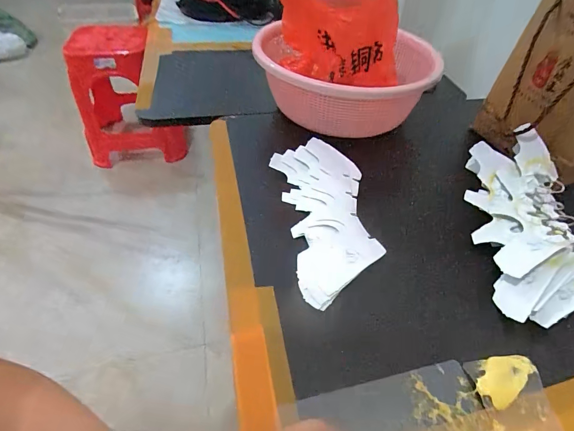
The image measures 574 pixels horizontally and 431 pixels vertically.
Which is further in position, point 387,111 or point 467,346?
point 387,111

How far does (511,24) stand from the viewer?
102.6 cm

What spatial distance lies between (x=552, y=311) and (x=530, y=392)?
8.0 cm

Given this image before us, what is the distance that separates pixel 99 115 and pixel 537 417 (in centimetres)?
177.0

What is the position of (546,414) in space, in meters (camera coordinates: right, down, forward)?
(0.210, 0.160, 0.259)

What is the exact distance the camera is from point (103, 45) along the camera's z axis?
1371mm

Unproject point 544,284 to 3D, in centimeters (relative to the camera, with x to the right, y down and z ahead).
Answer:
(24.9, 6.7, 31.0)

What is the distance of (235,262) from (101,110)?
4.910 ft

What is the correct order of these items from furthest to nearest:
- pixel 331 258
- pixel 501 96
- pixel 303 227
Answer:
pixel 501 96 > pixel 303 227 > pixel 331 258

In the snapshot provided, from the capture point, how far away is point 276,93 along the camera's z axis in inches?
19.91

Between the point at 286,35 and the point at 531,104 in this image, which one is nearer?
the point at 531,104

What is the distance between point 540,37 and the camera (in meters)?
0.39

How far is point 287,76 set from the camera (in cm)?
44.3

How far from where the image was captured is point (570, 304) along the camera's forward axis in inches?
12.09

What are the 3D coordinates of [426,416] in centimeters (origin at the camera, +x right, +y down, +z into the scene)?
(11.0, 15.8, 26.0)

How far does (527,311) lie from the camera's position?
29.8 centimetres

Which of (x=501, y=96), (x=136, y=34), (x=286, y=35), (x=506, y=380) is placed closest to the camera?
(x=506, y=380)

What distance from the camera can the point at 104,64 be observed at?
139.0cm

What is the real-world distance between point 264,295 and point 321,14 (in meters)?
0.33

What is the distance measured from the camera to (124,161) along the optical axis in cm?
164.3

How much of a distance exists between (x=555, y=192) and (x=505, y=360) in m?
0.26

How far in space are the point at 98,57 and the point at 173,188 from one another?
665 millimetres

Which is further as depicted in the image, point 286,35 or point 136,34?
point 136,34
